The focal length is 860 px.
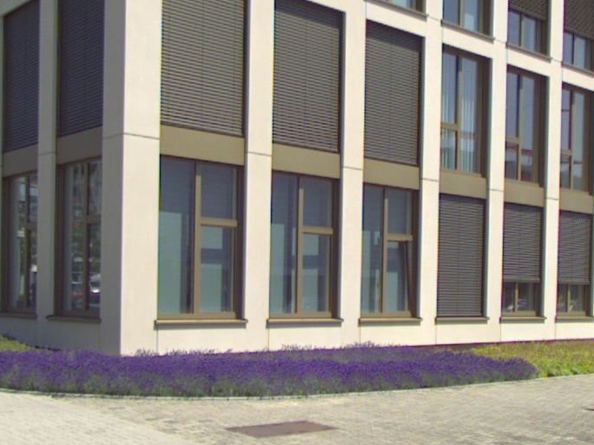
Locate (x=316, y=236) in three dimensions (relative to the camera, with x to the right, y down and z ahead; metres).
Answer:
(0.42, 0.31, 19.19)

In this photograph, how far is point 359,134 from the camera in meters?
19.4

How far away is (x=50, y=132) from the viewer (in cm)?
1753

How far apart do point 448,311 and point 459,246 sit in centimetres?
164

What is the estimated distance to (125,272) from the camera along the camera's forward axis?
15267mm

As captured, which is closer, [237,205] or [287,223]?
[237,205]

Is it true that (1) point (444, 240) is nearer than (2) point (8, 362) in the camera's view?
No

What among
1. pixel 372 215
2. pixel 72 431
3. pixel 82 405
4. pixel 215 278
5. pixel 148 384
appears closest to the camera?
pixel 72 431

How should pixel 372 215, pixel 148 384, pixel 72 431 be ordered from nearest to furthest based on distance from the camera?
pixel 72 431
pixel 148 384
pixel 372 215

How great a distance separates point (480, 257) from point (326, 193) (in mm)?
5275

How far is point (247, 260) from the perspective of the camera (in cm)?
1718

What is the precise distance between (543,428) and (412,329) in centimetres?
942

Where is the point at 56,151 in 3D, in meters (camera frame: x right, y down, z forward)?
(-4.91, -1.38, 17.55)

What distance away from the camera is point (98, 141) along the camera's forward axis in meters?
16.3

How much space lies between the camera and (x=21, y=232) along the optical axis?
65.8ft

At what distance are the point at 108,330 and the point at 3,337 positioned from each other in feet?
9.15

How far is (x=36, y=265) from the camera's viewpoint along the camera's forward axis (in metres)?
17.7

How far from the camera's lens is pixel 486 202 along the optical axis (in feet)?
74.7

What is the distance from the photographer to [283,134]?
717 inches

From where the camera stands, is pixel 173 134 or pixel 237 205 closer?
pixel 173 134

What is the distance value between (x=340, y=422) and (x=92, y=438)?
3137 millimetres

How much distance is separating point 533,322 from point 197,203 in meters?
11.4

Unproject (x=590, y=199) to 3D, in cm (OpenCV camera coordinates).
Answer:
(868, -63, 2615)
